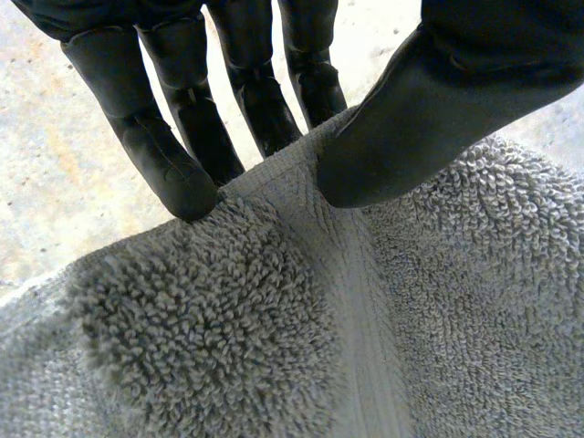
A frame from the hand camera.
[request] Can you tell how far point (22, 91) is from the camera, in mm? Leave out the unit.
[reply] 616
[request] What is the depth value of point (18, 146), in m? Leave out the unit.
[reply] 0.606
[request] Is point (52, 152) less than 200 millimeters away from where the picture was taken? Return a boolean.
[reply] False
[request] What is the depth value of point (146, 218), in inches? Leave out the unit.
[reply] 25.1
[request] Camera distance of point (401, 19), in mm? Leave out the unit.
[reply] 788
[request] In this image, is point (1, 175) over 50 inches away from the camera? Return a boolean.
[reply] False
